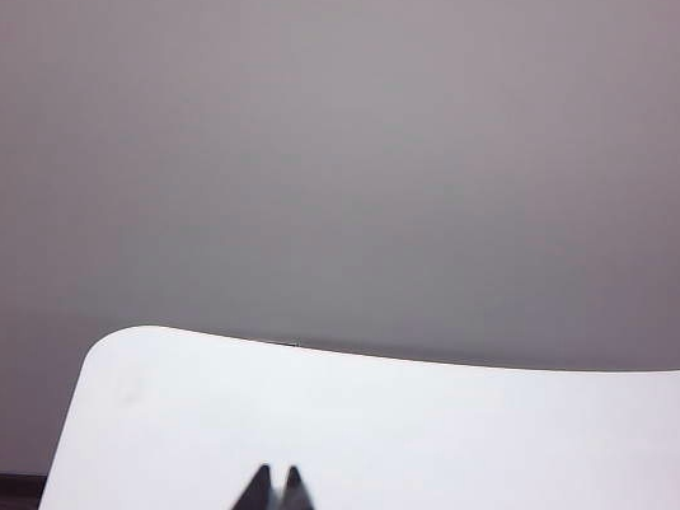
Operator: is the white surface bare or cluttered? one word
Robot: bare
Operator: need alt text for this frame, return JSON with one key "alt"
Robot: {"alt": "Wrist camera view of a white surface with a rounded corner against a plain grey background"}
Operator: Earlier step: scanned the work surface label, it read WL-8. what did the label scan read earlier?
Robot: WL-8
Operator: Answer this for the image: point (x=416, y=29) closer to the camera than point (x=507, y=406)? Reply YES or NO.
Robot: NO
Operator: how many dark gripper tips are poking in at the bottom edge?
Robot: two
